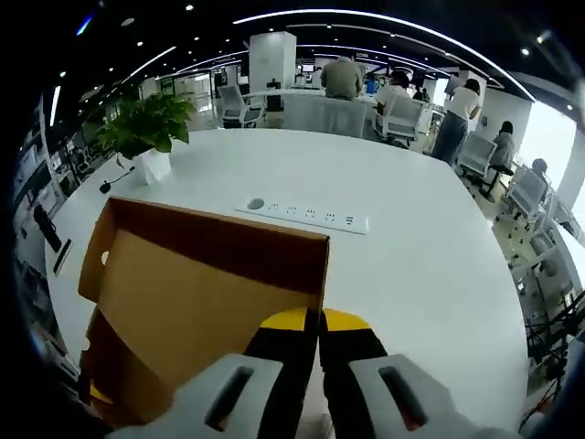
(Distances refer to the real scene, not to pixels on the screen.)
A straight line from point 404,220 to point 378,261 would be 147 millimetres long.
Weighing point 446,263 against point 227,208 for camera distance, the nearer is point 446,263.
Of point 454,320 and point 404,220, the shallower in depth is point 454,320.
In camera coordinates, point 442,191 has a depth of 527 millimetres.
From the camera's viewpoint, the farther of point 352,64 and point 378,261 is point 352,64.
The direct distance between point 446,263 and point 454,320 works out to 128 millimetres.
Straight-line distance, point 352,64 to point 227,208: 2376 millimetres.
